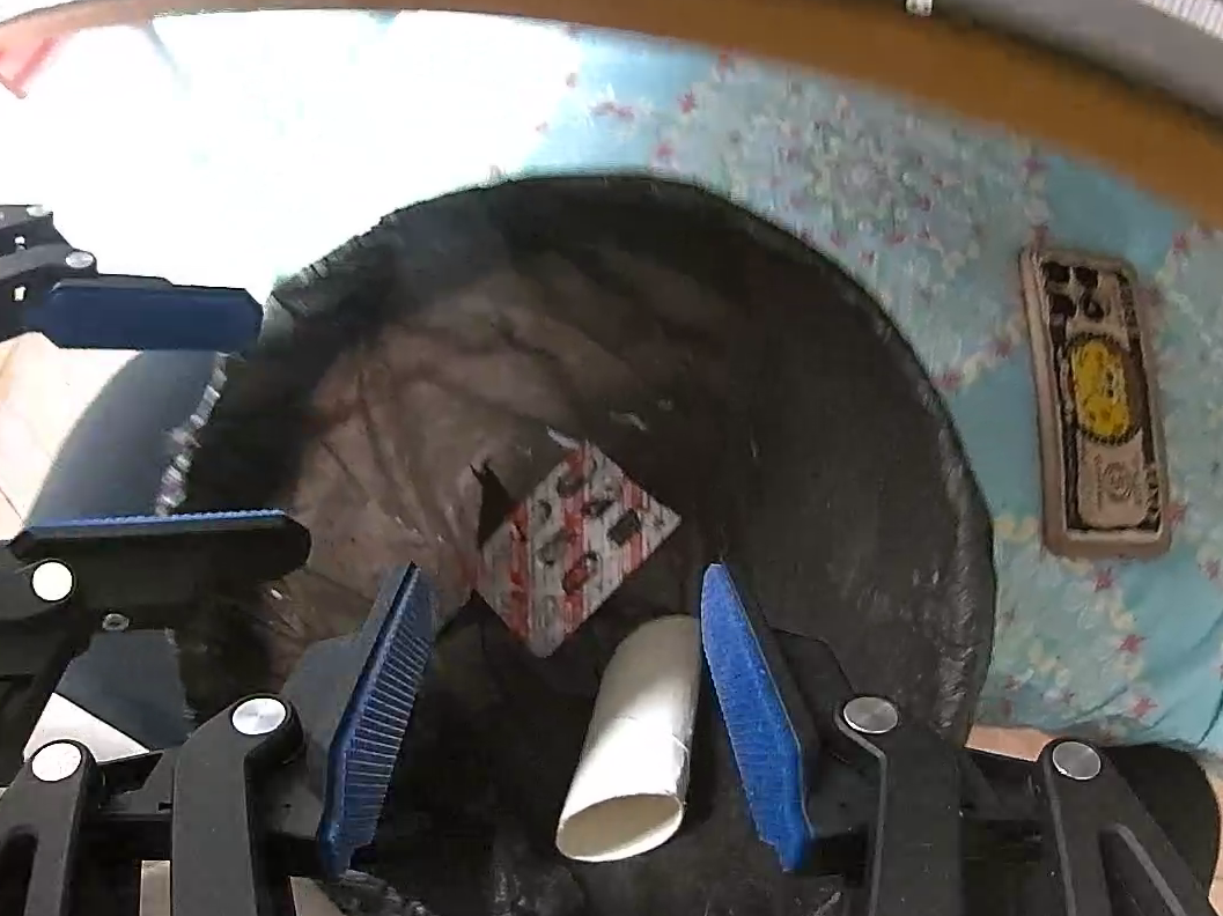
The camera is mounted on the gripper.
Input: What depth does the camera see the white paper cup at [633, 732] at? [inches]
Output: 9.4 inches
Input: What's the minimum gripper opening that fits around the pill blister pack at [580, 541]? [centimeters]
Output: 6.2 centimeters
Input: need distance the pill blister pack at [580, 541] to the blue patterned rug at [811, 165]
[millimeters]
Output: 230 millimeters
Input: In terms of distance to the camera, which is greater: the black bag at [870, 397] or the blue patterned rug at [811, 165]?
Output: the blue patterned rug
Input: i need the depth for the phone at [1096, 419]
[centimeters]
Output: 28.0 centimeters
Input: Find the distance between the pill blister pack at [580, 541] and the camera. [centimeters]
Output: 32.0 centimeters
